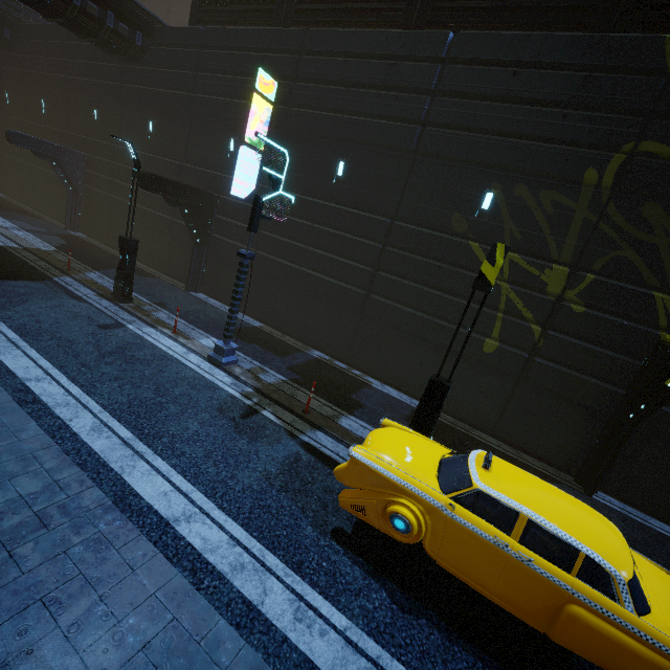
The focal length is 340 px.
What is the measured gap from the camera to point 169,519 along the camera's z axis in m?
5.18

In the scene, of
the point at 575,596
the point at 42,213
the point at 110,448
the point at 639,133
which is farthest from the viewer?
the point at 42,213

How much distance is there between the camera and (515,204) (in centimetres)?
1059

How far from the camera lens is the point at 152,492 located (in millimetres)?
5543

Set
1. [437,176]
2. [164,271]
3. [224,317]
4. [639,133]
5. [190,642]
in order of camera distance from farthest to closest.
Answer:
[164,271] > [224,317] > [437,176] > [639,133] > [190,642]

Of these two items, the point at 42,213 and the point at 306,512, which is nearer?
the point at 306,512

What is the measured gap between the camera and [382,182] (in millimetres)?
12523

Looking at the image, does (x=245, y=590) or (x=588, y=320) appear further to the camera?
(x=588, y=320)

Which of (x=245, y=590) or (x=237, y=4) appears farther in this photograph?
(x=237, y=4)

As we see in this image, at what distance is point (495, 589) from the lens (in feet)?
15.0

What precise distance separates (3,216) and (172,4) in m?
32.2

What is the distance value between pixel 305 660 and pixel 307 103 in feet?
53.2

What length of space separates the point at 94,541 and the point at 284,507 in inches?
111

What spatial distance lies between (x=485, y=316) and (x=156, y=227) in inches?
692

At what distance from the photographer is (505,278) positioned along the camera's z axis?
1082cm

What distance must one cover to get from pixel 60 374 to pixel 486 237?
12.5m

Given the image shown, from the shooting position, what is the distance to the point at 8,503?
15.4 ft

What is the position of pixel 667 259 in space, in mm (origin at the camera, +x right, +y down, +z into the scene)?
(8992, -2053, 9062)

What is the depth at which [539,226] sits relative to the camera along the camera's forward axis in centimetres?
1035

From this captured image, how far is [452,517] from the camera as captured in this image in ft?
15.9

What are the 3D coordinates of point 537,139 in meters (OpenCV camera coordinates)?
(6.07, -5.85, 10.04)

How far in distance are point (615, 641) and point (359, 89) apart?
608 inches

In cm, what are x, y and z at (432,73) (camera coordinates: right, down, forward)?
(325, -867, 1112)
